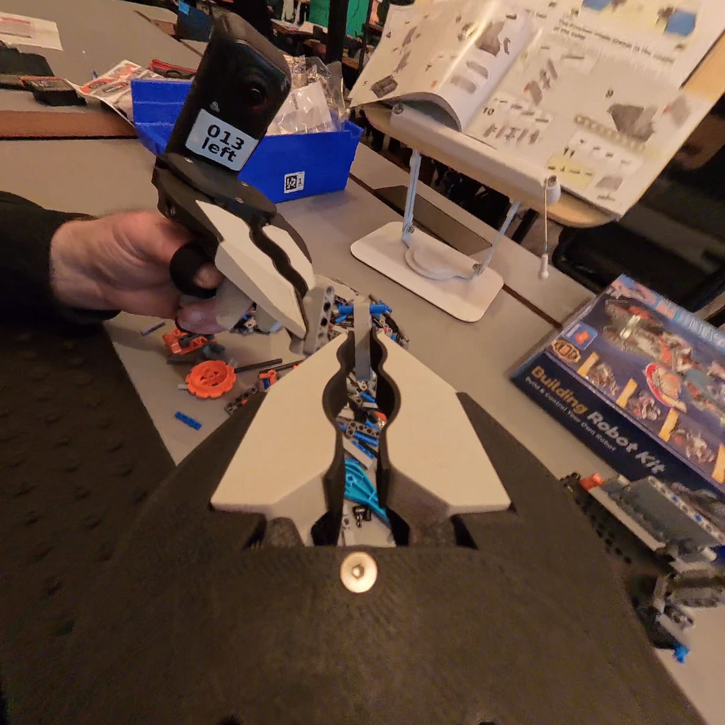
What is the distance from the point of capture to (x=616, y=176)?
29.7 centimetres

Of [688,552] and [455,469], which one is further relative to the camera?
[688,552]

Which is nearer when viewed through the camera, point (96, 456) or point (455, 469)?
point (455, 469)

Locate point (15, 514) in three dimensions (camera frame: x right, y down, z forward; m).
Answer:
(-0.207, 0.091, 0.181)

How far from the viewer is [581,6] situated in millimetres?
314

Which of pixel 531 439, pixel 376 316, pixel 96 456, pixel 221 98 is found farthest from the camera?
pixel 376 316

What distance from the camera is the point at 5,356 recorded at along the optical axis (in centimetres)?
23.8

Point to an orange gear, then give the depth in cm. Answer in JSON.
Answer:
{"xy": [210, 378], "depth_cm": 27.5}

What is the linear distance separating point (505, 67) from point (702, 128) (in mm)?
983

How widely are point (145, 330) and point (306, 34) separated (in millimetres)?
2824

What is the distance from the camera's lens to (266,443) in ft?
0.251

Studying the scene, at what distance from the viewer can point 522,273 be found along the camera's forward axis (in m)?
0.544

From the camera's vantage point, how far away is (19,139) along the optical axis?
18.50 inches

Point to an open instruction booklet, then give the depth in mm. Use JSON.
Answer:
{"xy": [549, 78], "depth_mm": 316}

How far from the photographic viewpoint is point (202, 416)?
263mm

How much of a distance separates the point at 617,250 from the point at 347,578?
1.506m

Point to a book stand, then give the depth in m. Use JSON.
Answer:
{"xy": [427, 255], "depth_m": 0.490}

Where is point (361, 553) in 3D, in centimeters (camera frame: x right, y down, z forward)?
(0.0, 3.3, 5.2)

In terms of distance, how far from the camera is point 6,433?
0.206m

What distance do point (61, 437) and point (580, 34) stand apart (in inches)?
23.25
